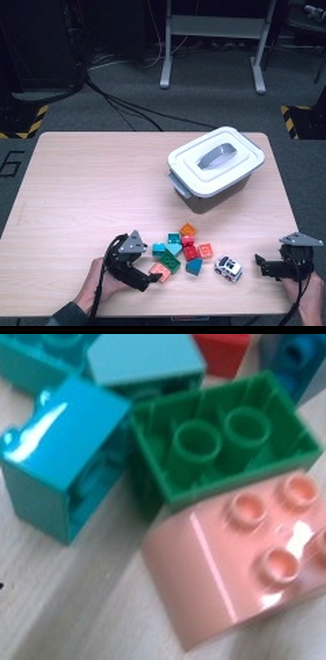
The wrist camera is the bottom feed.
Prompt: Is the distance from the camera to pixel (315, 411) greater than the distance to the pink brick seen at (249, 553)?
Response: Yes.

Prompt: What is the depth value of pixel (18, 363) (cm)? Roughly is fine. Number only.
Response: 14

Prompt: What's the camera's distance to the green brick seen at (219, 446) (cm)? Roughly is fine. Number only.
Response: 12

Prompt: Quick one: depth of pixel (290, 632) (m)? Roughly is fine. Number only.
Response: 0.12

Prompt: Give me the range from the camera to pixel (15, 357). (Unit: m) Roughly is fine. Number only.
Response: 0.14

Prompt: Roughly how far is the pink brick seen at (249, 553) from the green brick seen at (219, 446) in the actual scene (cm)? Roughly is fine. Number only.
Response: 3

